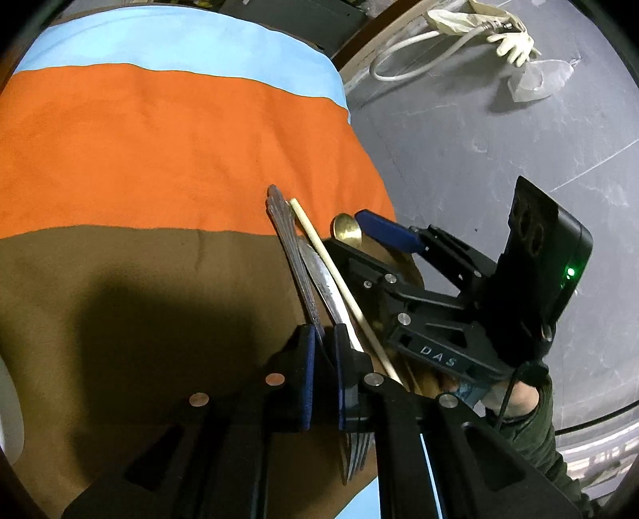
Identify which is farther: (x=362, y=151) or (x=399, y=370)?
(x=362, y=151)

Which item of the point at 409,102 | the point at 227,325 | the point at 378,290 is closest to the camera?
the point at 227,325

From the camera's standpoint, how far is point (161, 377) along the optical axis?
7.6 centimetres

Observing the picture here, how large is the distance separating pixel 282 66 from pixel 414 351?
0.295 metres

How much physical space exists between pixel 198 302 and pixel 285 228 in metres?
0.064

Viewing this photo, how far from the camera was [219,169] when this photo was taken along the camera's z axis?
12.6 cm

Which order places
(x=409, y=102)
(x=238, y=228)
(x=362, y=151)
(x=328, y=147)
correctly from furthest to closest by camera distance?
1. (x=409, y=102)
2. (x=362, y=151)
3. (x=328, y=147)
4. (x=238, y=228)

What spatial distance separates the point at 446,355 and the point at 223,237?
13.0 centimetres

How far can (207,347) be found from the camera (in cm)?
9.2

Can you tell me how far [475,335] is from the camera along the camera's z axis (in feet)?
0.384

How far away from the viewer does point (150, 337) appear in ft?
0.258

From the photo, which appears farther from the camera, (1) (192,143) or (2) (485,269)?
(2) (485,269)

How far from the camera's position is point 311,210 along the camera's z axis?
0.535 ft

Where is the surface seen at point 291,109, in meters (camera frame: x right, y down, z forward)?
(-0.026, -0.145, 0.187)

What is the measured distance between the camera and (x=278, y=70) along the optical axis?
0.194 meters

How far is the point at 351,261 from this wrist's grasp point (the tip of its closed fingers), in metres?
0.049

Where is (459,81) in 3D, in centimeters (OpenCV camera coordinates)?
(42.2, -57.1, 48.6)

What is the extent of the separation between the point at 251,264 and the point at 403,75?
0.821 metres

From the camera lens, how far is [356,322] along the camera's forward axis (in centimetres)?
14.7

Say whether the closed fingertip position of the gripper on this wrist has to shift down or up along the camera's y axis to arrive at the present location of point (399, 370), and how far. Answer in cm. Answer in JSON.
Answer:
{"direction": "down", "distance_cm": 3.8}

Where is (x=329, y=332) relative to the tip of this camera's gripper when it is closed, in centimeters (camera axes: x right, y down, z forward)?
(0.5, 0.0, 0.0)

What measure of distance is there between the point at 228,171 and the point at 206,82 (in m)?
0.103

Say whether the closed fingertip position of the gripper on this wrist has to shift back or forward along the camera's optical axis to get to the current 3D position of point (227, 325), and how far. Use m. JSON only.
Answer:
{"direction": "back", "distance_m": 0.029}

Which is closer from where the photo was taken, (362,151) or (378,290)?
(378,290)

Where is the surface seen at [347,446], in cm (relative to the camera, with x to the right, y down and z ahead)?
(1.5, 10.1, 11.3)

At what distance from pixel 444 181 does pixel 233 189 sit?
669mm

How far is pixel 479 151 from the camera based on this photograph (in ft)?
1.681
